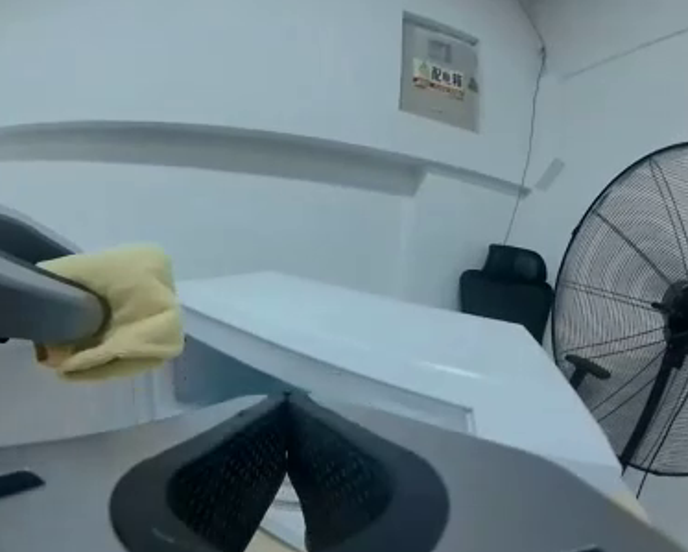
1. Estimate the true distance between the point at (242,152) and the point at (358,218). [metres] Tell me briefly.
My estimate is 0.62 m.
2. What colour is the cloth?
Pale yellow
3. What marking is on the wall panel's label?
Chinese characters
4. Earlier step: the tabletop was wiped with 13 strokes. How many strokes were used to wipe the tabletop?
The tabletop was wiped with 13 strokes.
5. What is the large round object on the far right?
It is a large black fan with a wire guard.
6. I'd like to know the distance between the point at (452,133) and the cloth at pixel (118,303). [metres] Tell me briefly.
Estimated: 1.48 m.
